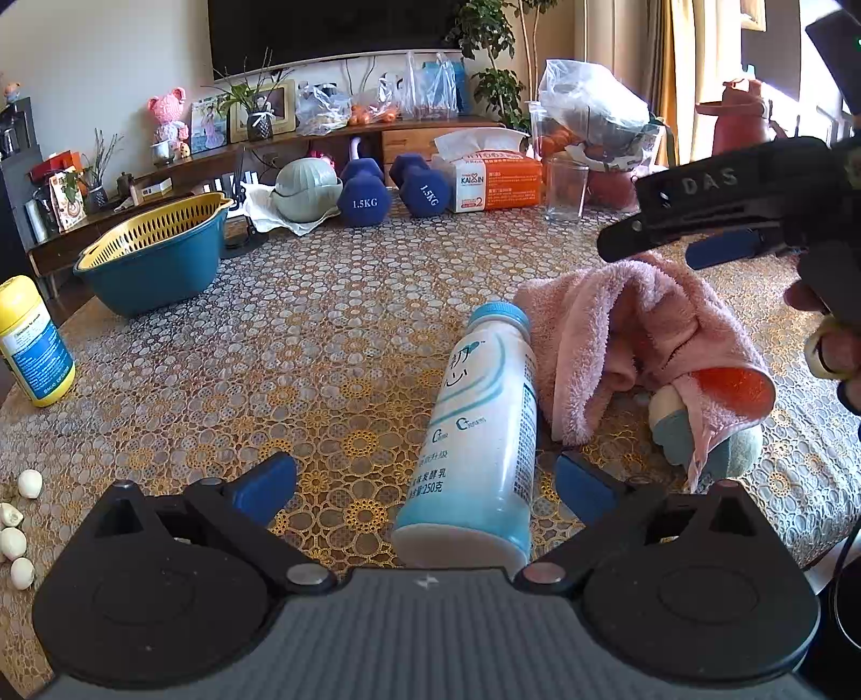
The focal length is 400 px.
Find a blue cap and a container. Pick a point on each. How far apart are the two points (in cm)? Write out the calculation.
Blue cap: pixel (506, 309), depth: about 23.2 cm
Container: pixel (160, 258), depth: about 29.6 cm
Difference in the image plane: about 29.2 cm
Depth difference = 29.6 - 23.2 = 6.4 cm
Straight-line distance = sqrt(difference in the image plane^2 + depth difference^2) = sqrt(29.2^2 + 6.4^2) = 29.9 cm
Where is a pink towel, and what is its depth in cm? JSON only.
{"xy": [644, 322], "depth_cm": 22.3}
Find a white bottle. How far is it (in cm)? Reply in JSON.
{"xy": [464, 513], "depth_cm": 12.6}
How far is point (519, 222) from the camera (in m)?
0.480
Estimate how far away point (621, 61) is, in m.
1.205
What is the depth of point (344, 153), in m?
1.553
